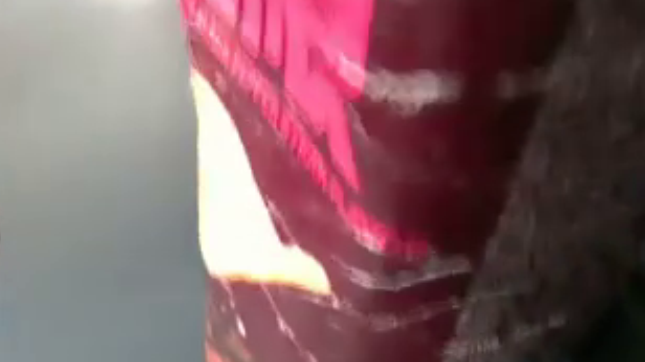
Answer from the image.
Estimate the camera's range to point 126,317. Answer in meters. 0.208 m
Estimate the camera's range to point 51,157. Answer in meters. 0.261 m
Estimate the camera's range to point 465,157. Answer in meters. 0.065 m
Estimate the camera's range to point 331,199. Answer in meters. 0.072 m
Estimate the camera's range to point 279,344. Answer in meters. 0.094 m
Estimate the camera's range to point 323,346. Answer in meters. 0.089 m
